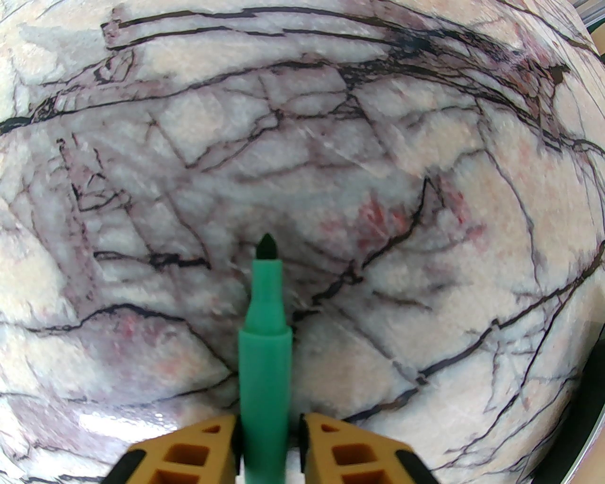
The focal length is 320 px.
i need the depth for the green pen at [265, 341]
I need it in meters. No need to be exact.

It's about 0.08 meters away.

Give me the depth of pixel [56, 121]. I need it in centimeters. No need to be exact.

Roughly 9 centimeters from the viewpoint.

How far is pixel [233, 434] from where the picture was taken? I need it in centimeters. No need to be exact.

8 centimeters or so.

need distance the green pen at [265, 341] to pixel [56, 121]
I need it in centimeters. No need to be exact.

About 10 centimeters apart.

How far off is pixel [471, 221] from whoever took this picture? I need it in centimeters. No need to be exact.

Pixel [471, 221] sits about 10 centimeters away.

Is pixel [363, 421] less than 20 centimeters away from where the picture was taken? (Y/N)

Y

